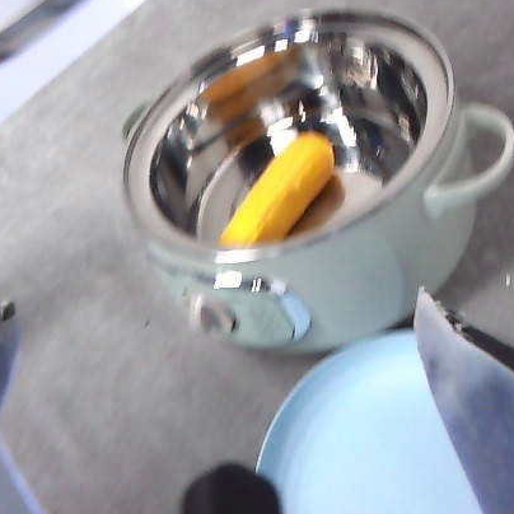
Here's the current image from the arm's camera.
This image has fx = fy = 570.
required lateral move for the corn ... right
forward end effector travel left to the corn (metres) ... 0.288
